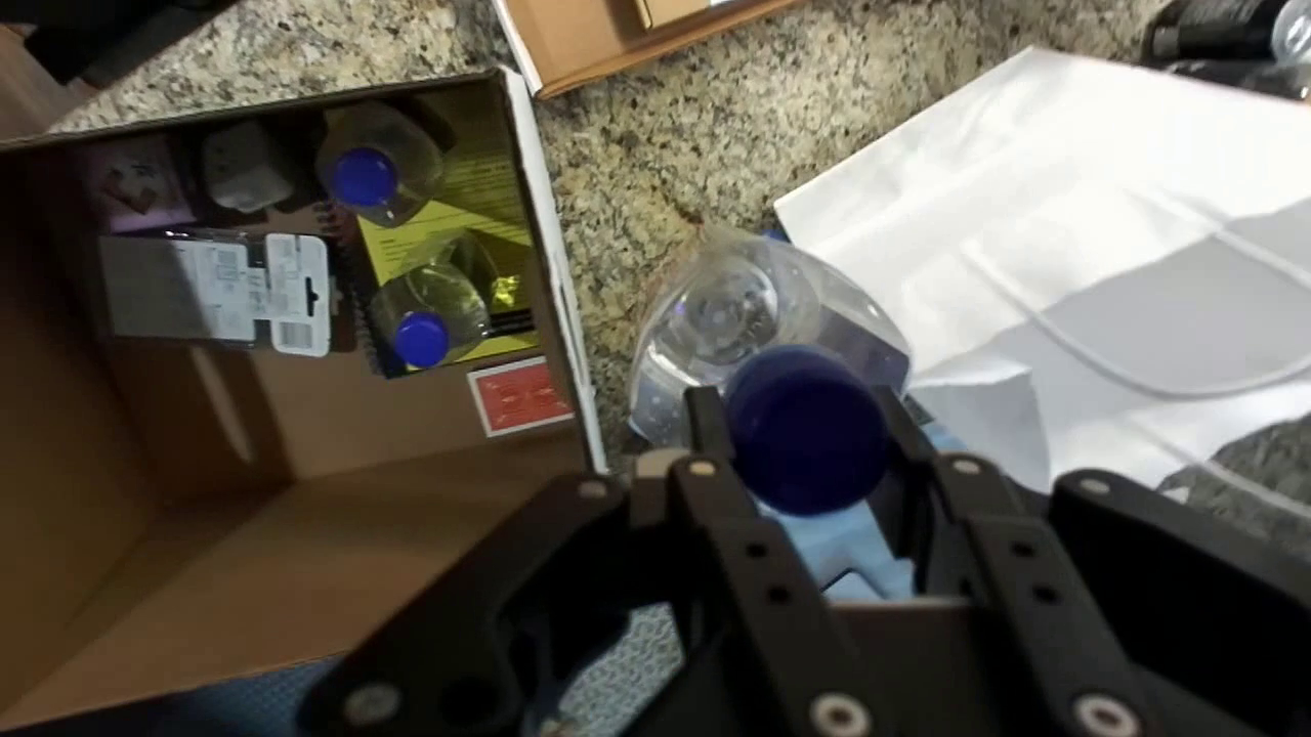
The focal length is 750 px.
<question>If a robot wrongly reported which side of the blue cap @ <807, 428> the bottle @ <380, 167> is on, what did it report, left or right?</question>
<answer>right</answer>
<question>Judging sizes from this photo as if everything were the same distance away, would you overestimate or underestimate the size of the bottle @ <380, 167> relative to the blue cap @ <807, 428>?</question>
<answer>underestimate</answer>
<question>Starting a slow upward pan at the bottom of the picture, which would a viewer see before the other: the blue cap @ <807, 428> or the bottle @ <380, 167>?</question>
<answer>the blue cap</answer>
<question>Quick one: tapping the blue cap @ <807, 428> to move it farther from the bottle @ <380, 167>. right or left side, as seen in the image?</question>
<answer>left</answer>
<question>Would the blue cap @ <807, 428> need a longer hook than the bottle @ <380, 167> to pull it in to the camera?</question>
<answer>no</answer>
